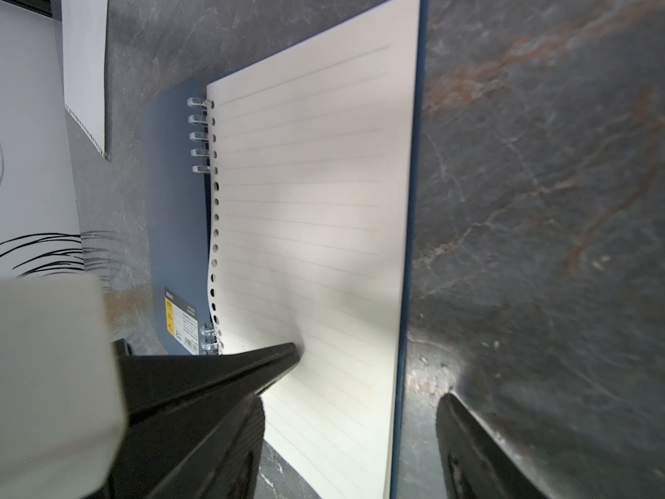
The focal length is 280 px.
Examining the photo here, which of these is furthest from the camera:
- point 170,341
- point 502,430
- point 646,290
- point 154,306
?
point 154,306

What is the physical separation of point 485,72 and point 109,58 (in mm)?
416

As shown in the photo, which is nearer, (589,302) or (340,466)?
(589,302)

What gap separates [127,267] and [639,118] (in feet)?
1.478

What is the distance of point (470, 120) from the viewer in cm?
8.7

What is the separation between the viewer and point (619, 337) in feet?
0.224

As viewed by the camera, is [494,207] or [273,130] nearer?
[494,207]

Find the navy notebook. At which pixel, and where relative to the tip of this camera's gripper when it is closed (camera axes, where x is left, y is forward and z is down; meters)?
[175,194], offset (0.138, 0.149, -0.093)

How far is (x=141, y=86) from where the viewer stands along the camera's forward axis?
27.6 cm

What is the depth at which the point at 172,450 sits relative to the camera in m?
0.101

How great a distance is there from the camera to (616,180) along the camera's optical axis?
0.217 ft

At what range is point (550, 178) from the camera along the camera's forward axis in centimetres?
7.5

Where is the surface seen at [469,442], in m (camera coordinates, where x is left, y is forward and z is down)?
(-0.036, 0.071, 0.047)

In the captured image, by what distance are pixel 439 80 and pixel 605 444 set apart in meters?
0.113

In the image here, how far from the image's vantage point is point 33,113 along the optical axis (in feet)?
1.812

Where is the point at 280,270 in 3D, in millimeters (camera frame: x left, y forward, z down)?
(29, 160, 11)

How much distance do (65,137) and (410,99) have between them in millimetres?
747

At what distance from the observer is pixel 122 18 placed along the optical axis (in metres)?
0.290
